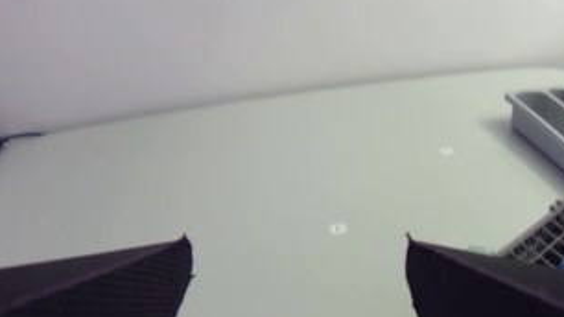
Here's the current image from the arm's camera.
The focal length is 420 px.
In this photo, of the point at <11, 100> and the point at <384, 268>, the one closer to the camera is the point at <384, 268>.
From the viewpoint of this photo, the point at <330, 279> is 41.3 cm away.
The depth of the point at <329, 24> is 73.7 cm.
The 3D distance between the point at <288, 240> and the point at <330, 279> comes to 7.4 cm.
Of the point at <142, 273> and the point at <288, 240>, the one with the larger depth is the point at <288, 240>.
